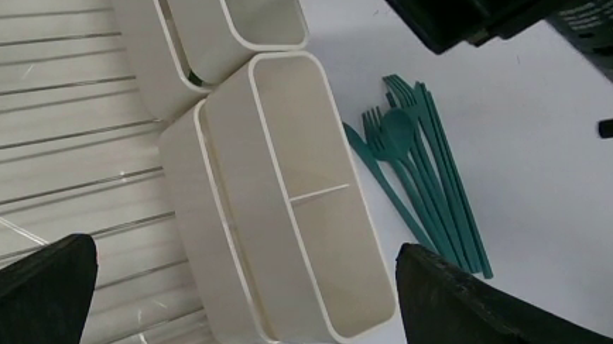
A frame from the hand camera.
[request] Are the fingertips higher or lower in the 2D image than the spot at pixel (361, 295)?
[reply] higher
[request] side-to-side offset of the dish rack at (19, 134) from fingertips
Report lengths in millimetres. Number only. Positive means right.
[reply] -149
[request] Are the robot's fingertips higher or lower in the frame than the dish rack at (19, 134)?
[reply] lower
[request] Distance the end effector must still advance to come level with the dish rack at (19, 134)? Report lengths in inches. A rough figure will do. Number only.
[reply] 6
